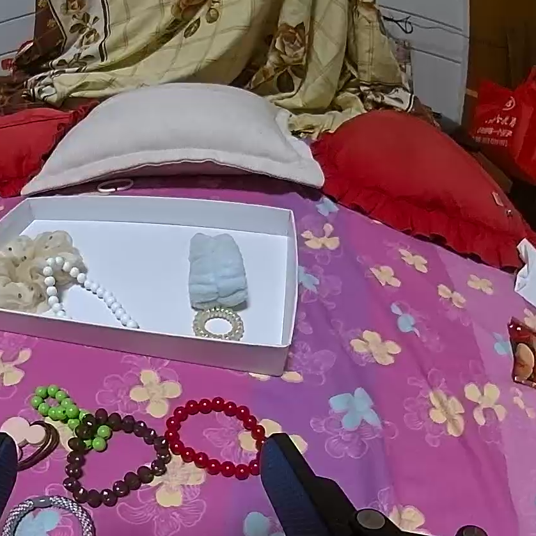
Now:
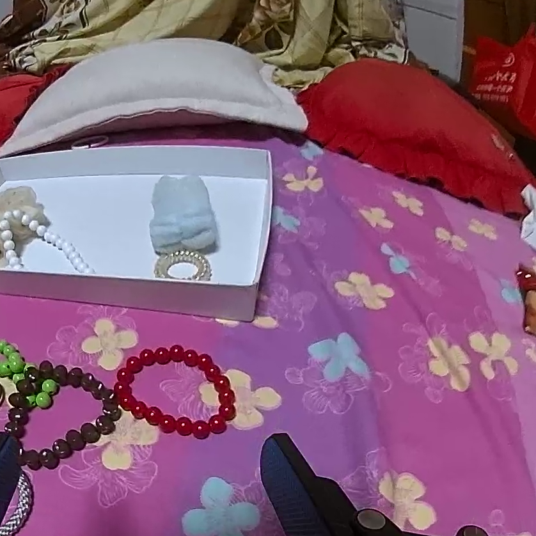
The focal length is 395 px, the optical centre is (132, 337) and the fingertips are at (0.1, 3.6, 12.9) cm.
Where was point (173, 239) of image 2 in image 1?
[210, 297]
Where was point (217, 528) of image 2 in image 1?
out of view
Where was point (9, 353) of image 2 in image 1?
[61, 398]
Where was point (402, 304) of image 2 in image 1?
[407, 359]
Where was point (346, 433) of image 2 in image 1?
[361, 475]
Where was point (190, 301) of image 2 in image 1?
[228, 357]
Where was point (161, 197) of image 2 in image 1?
[198, 255]
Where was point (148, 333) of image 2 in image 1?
[190, 384]
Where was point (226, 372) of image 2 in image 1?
[261, 422]
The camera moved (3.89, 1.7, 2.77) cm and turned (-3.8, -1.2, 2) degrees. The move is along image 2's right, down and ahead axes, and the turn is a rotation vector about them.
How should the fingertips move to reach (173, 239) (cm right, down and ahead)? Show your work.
In image 1: (210, 297)
Lens distortion: small
Corrected for the turn = (210, 297) rotated by (3.8, 1.2, -2) degrees = (217, 267)
Parallax in x = 217 - 173 = 44 px
Pixels from centre = 217 - 132 = 85 px
Depth = (focal length × move right - pixels from centre × move ahead) / parallax = (395 × 3.89 - 85 × 2.77) / 44 = (1536.55 - 235.45) / 44 = 1301.1 / 44 = 29.6 cm
Right of the camera ≈ 3.1 cm
Down from the camera ≈ -7.5 cm
Offset = (right, down, depth) - fingertips = (3.1, -7.5, 29.6) - (0.1, 3.6, 12.9) = (3.0, -11.1, 16.7) cm
Would the fingertips close on that exact spot? no
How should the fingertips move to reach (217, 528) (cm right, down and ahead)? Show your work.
In image 1: out of view, so can't triangulate
Depth by eye ≈ 17.0 cm
Right of the camera ≈ 4.1 cm
Down from the camera ≈ 9.1 cm
Offset = (right, down, depth) - fingertips = (4.1, 9.1, 17.0) - (0.1, 3.6, 12.9) = (4.0, 5.5, 4.1) cm
Would the fingertips close on that exact spot? no
